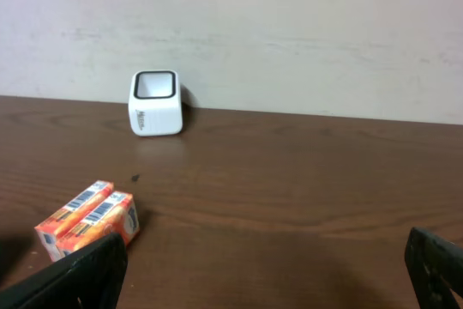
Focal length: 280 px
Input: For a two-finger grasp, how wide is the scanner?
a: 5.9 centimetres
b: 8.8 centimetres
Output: b
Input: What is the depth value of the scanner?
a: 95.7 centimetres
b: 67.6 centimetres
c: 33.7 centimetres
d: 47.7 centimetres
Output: d
